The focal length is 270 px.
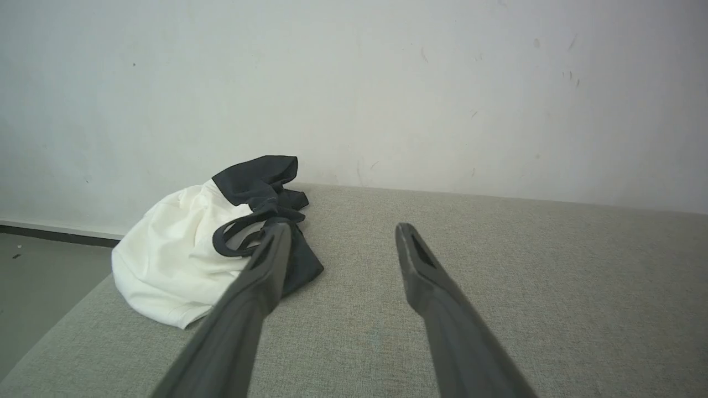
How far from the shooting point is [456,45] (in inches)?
19.59

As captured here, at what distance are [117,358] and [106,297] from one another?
0.335ft

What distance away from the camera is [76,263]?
89.1 cm

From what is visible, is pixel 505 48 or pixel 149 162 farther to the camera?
pixel 149 162

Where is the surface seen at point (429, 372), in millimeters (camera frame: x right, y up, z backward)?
(63, -145, -216)

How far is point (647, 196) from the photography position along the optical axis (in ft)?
1.895

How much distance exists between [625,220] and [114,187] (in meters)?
1.196

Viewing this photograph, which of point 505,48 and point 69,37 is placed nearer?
point 505,48

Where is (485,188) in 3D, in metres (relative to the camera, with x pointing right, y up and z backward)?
(0.312, 0.006, -0.628)

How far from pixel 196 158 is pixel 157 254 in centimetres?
50.1

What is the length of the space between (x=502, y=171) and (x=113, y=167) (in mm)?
1022

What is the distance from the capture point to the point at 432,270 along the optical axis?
0.257 ft

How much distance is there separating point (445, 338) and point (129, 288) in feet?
1.060

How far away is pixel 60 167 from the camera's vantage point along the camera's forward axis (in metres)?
0.782

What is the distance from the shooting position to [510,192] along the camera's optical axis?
0.623m

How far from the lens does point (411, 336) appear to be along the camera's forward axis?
0.789 feet

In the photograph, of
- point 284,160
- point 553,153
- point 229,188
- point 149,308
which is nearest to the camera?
point 149,308

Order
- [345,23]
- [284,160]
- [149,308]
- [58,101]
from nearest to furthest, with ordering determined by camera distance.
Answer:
[149,308] → [284,160] → [345,23] → [58,101]

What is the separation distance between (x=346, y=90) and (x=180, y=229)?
0.409 m

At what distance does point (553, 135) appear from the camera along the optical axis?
1.792 ft

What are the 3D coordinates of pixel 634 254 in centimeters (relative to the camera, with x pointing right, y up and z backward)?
(35.9, -8.0, -32.7)

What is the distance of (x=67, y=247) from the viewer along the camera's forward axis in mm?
958

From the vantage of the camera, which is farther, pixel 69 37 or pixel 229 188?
pixel 69 37
